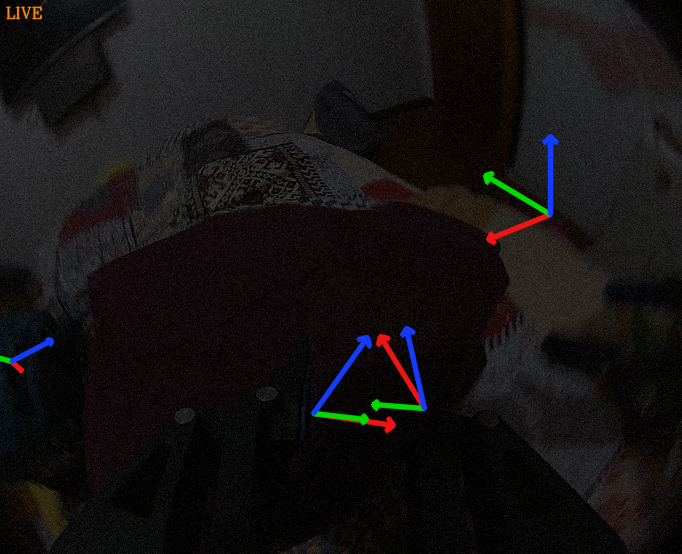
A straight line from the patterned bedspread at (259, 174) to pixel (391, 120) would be sixty-one inches long.
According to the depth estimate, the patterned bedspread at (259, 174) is eighteen inches from the camera.
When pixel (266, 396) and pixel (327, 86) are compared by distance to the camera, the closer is pixel (266, 396).
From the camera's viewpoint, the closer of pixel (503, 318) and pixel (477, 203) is pixel (503, 318).
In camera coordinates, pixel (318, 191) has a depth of seventeen inches.
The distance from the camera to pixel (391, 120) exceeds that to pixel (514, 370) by fifty-seven inches.
